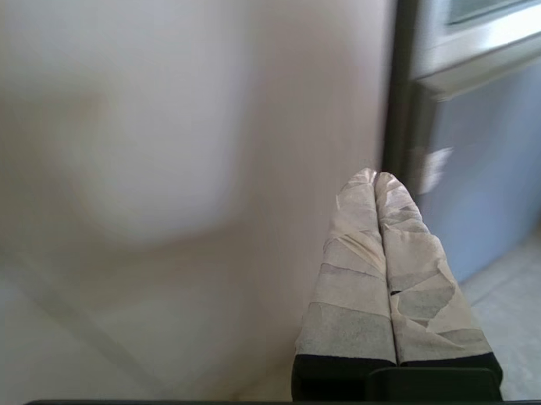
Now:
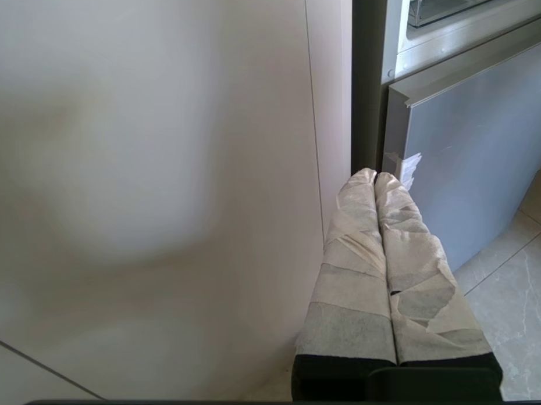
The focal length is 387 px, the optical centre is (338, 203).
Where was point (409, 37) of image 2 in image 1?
[442, 33]
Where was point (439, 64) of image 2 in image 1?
[472, 61]
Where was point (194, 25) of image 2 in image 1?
[240, 11]
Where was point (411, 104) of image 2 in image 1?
[439, 99]
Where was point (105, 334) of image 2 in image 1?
[135, 305]
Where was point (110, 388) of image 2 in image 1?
[136, 358]
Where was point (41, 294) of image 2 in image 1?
[82, 260]
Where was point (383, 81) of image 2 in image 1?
[412, 76]
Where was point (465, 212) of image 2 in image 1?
[488, 213]
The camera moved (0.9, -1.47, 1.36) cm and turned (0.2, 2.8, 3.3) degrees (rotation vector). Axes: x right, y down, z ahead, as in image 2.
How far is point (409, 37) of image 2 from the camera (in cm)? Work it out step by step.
Same point in image 1: (442, 33)
Lens distortion: small
Without the rotation = (442, 33) rotated by (-0.2, -2.8, -3.3) degrees = (412, 31)
Disparity in y = 31 - 37 = -6 px, too small to triangulate
Estimated depth: about 54.0 cm
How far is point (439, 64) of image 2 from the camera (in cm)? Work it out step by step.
Same point in image 1: (472, 61)
Lens distortion: small
Without the rotation = (472, 61) rotated by (-0.2, -2.8, -3.3) degrees = (443, 58)
Disparity in y = 58 - 64 = -6 px, too small to triangulate
Estimated depth: about 59.3 cm
